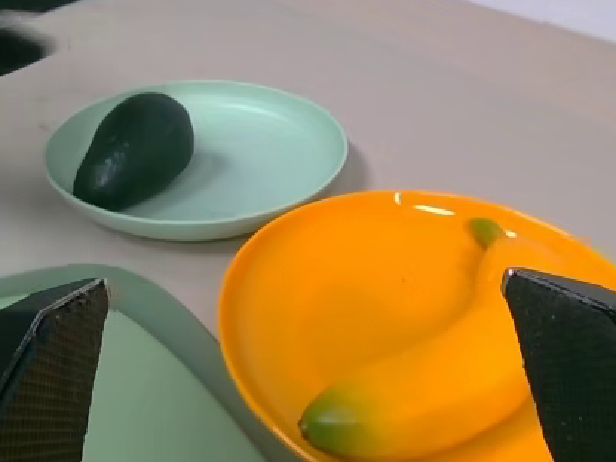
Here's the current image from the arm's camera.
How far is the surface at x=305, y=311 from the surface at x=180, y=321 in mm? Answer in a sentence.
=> Measured point to point, the surface at x=305, y=311 and the surface at x=180, y=321 are 57 mm apart.
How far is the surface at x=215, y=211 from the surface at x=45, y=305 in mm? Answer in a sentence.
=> Measured point to point, the surface at x=215, y=211 and the surface at x=45, y=305 are 257 mm apart.
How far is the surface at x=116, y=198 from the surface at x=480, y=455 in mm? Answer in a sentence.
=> Measured point to point, the surface at x=116, y=198 and the surface at x=480, y=455 are 232 mm apart.
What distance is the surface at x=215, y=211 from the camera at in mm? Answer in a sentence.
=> The surface at x=215, y=211 has a depth from the camera of 333 mm.
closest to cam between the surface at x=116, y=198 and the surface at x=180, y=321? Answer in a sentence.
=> In the comparison between the surface at x=116, y=198 and the surface at x=180, y=321, the closer to the camera is the surface at x=180, y=321.
